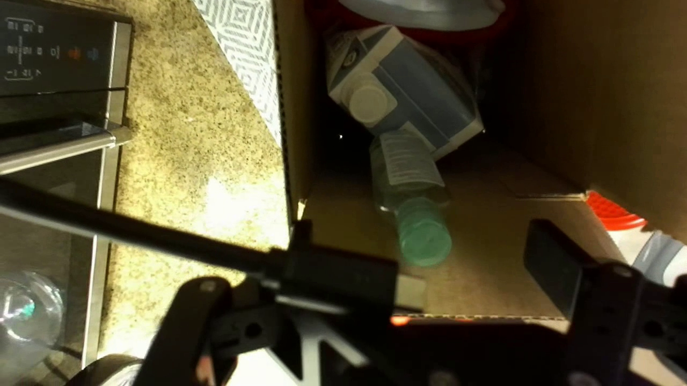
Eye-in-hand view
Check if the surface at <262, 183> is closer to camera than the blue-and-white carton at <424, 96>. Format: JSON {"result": false}
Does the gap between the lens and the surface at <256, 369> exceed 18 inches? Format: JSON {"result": true}
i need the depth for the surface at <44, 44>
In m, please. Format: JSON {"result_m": 0.34}
